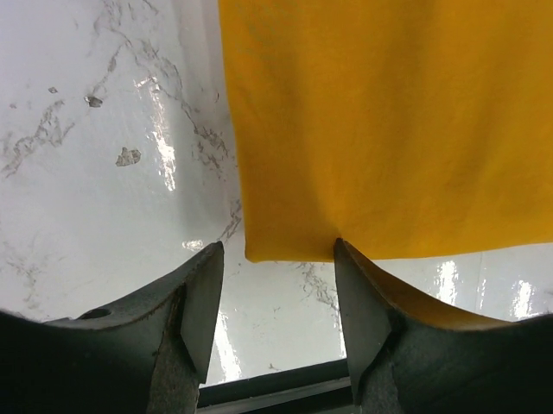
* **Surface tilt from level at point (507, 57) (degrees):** 1 deg
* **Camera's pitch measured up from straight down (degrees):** 23 deg
